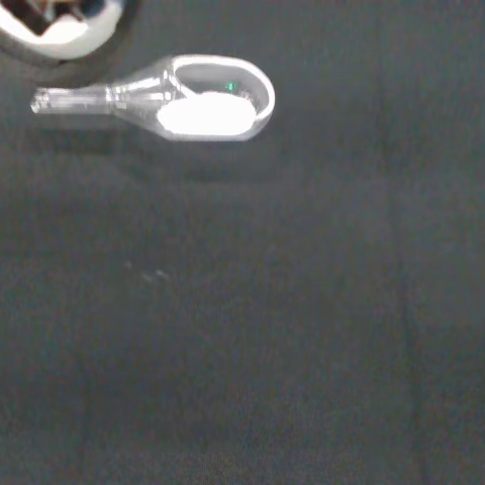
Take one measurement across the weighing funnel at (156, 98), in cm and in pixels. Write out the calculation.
True span ≈ 11.4 cm
Edges: (32, 98), (274, 98)
Span in pixels = 274 - 32 = 242 px
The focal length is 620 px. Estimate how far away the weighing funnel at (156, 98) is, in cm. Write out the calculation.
Distance from the camera = focal length · true span / span in pixels = 620 · 11.4 / 242 = 29.2 cm
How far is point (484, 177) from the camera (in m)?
0.276
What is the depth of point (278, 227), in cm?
26.3
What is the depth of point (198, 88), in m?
0.276
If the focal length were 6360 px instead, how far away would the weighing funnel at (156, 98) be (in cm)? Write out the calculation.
Distance from the camera = focal length · true span / span in pixels = 6360 · 11.4 / 242 = 299.6 cm
